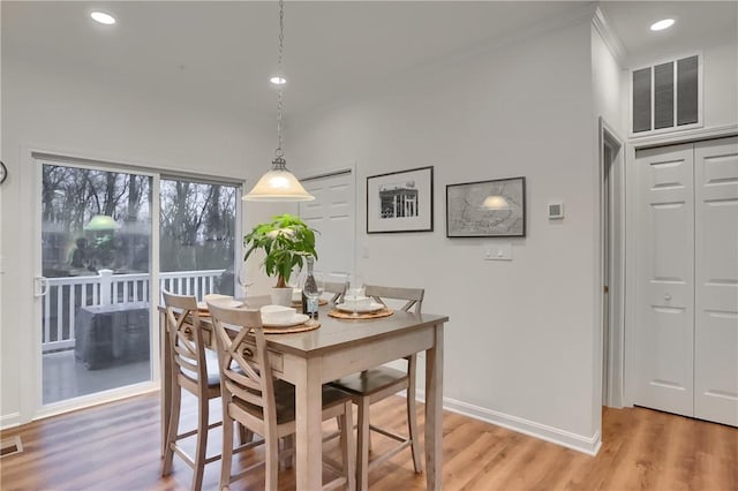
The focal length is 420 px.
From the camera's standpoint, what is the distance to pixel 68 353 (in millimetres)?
3350

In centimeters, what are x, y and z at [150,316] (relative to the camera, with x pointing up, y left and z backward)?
(-64, 196, -377)

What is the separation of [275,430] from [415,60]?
2.80 metres

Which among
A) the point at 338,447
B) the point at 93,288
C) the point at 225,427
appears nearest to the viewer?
the point at 225,427

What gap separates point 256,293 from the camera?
443 centimetres

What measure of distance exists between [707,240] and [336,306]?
2.66m

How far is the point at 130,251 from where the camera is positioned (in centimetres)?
363

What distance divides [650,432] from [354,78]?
3465 mm

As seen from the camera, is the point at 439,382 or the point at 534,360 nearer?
the point at 439,382

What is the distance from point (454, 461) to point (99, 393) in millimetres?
2884

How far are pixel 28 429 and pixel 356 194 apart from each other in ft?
9.97

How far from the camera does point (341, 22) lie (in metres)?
2.68

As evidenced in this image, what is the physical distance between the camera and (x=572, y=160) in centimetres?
263

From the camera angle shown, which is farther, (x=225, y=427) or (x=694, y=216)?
(x=694, y=216)

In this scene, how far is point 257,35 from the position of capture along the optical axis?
2.83m

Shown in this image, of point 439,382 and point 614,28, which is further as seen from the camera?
point 614,28

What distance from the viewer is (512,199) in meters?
2.89

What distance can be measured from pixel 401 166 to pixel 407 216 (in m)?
0.43

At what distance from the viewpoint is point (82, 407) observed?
329 centimetres

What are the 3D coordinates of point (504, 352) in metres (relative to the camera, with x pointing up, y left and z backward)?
(-0.75, -0.96, -2.96)

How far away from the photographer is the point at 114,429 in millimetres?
2910

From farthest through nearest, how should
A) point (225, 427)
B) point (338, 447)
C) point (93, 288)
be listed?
point (93, 288)
point (338, 447)
point (225, 427)

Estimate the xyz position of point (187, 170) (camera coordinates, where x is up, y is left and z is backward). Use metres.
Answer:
(0.70, 1.69, -3.91)
